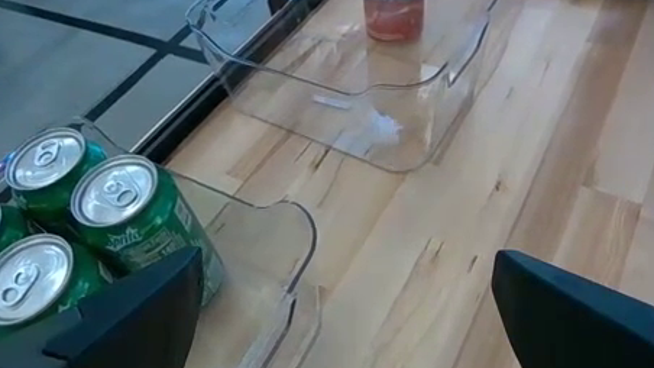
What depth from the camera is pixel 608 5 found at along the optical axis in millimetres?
536

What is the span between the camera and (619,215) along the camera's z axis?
1.211 feet

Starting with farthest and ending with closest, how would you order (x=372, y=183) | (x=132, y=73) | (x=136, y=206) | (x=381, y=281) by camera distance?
(x=132, y=73) → (x=372, y=183) → (x=381, y=281) → (x=136, y=206)

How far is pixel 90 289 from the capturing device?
250 mm

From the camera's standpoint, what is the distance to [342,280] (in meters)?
0.363

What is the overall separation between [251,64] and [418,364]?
1.147ft

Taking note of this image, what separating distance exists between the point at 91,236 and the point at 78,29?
8.529 feet

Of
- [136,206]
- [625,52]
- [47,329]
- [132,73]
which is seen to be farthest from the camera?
[132,73]

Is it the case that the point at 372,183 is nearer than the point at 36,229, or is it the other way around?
the point at 36,229

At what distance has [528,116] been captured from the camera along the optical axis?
446 mm

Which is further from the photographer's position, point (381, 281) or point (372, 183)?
point (372, 183)

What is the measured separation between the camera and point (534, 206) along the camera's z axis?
383 mm

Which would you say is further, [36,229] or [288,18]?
[288,18]

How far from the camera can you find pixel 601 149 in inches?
16.16

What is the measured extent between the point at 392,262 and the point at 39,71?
7.985 feet

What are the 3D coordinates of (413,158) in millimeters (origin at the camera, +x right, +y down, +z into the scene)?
(77, -23, 431)

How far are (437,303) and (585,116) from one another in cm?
23.4

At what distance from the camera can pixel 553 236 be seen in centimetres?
36.4

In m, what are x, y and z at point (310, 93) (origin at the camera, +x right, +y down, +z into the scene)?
(-0.019, -0.097, 0.505)

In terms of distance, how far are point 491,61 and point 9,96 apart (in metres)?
2.336

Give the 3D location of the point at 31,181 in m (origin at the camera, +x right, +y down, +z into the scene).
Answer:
(-0.190, -0.001, 0.291)

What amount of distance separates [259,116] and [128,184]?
23.3 centimetres

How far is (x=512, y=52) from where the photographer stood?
50.6 cm
